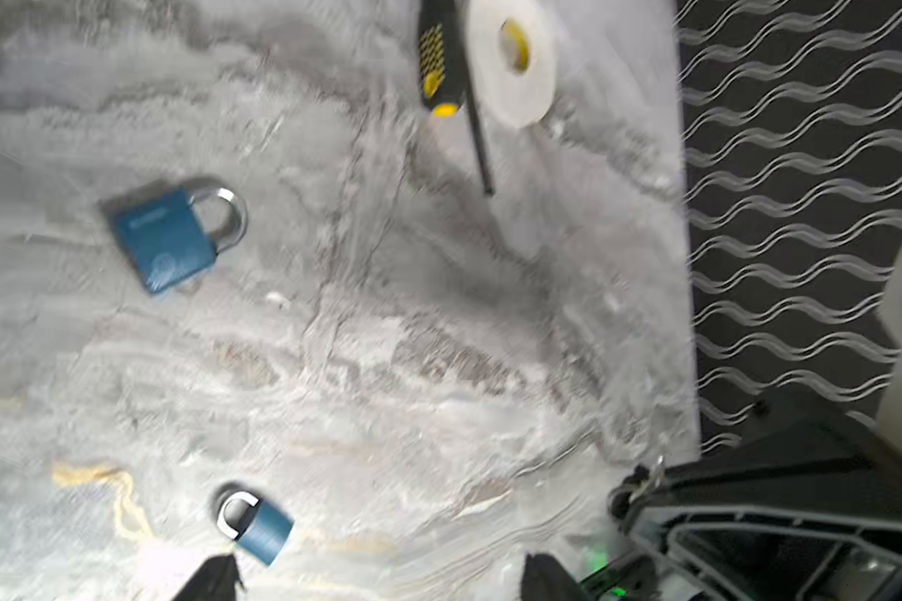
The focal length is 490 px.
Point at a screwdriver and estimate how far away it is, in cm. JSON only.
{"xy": [446, 82], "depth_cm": 33.8}
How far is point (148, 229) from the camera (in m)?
0.224
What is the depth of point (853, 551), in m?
0.153
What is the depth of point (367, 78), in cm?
32.6
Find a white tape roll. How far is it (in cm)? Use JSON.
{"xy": [509, 39], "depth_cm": 41.5}
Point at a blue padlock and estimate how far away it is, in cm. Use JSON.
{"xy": [173, 249], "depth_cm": 23.1}
